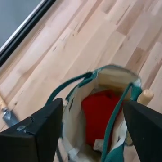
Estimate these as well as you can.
Could you work out how far sideways the hand must move to line up with the wooden-handled trowel at (2, 105)? [cm] Number only. Count right as positive.
-22.0
Project the fingertip-to-wooden-handled trowel at (2, 105) vector onto the approach axis: how long is it? [cm] Number only.
25.1
